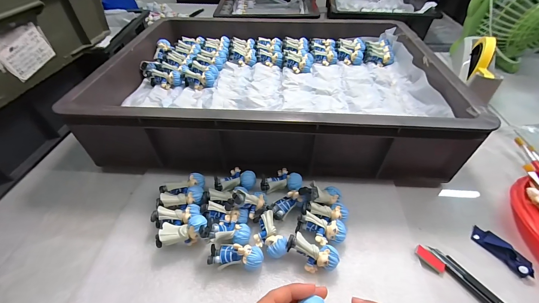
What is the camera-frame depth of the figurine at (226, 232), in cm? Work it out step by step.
Opposite edges: (200, 234), (250, 238)
True span across the view ≈ 6.1 cm
Span in the image = √((250 − 200)² + (238 − 234)²) = 50 px
Focal length ≈ 240 px
Distance from the camera = focal length × true span ÷ span in the image = 240 × 6.1 ÷ 50 = 29.3 cm
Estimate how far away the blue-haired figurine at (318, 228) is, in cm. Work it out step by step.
Opposite edges: (297, 223), (345, 236)
True span across the view ≈ 6.6 cm
Span in the image = √((345 − 297)² + (236 − 223)²) = 50 px
Distance from the camera = focal length × true span ÷ span in the image = 240 × 6.6 ÷ 50 = 31.7 cm
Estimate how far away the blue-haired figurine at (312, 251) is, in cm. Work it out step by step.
Opposite edges: (287, 244), (337, 265)
True span across the view ≈ 6.6 cm
Span in the image = √((337 − 287)² + (265 − 244)²) = 54 px
Distance from the camera = focal length × true span ÷ span in the image = 240 × 6.6 ÷ 54 = 29.3 cm
